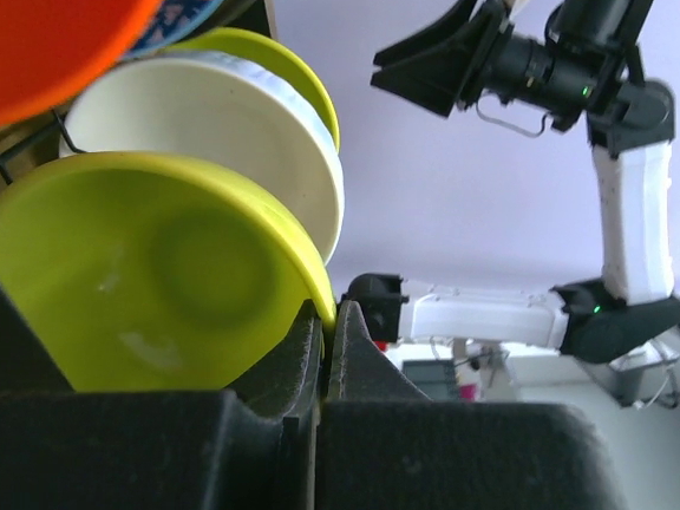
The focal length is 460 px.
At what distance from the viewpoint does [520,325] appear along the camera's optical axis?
53.6 centimetres

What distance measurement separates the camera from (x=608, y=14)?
39.7cm

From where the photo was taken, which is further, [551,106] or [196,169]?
[551,106]

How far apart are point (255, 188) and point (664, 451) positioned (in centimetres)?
348.9

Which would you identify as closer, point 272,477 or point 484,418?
point 484,418

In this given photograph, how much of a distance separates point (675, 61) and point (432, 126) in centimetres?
36.7

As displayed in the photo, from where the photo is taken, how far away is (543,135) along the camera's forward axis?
2.442 feet

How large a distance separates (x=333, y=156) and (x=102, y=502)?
164mm

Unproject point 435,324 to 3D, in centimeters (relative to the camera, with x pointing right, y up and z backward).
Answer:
(11.3, -8.2, -54.5)

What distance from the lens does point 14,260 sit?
0.445 feet

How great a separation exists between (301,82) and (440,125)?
1.848 feet

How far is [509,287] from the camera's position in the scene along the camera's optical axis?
35.94 inches

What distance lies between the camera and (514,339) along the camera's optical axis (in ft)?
1.778

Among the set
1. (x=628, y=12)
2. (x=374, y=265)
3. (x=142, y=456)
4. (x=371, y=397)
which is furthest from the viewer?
(x=374, y=265)

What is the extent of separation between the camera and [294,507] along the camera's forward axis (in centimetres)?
6.6

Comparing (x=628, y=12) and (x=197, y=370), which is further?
(x=628, y=12)

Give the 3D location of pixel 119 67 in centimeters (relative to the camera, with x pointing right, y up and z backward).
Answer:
(-7.7, 6.5, -16.2)

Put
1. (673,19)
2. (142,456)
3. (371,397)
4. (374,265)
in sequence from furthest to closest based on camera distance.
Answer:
(374,265)
(673,19)
(371,397)
(142,456)

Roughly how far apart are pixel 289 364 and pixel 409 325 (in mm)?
464

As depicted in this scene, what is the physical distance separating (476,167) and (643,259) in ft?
1.141

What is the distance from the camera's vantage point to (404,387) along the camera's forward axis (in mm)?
79

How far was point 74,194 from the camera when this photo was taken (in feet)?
0.448

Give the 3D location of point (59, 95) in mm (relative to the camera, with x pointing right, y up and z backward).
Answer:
(-52, 30, -86)
